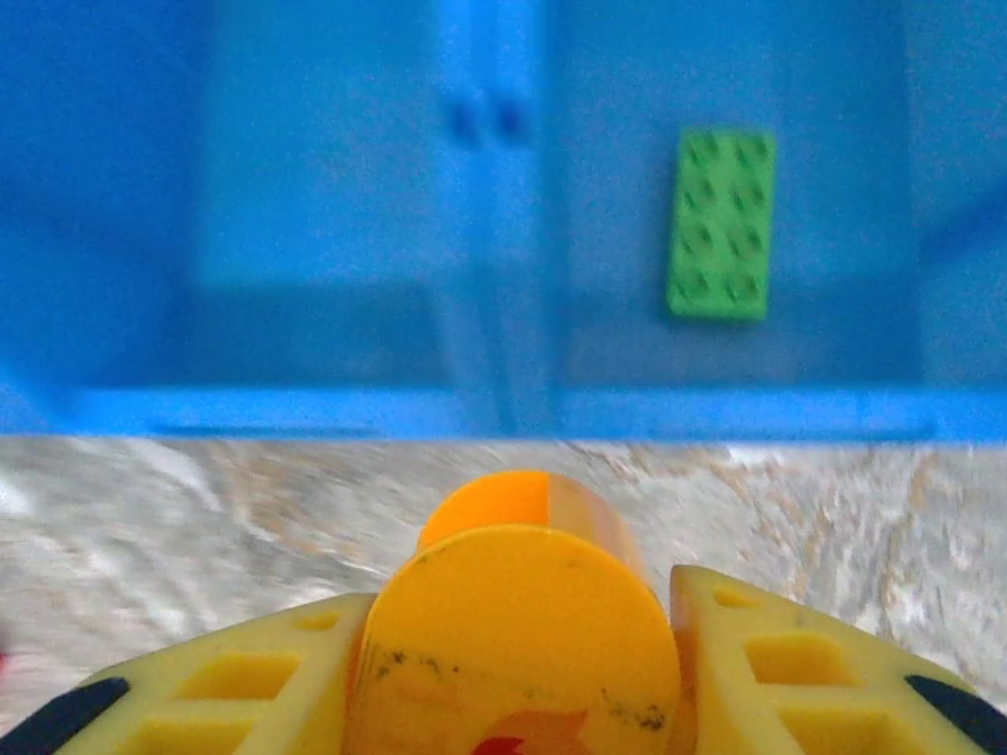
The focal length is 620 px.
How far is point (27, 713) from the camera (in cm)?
24.5
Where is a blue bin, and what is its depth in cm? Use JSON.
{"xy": [326, 219], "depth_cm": 24.7}
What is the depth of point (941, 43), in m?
0.204
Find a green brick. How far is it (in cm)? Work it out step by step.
Pixel: (721, 232)
Opposite edges: (716, 318), (726, 131)
Size in the image = sqrt((726 - 716)^2 + (318 - 131)^2) = 187 px
Physical size ≈ 6.5 cm
Depth = focal length * physical size / size in the image = 620 * 6.5 / 187 = 21.6 cm
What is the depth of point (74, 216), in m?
0.193
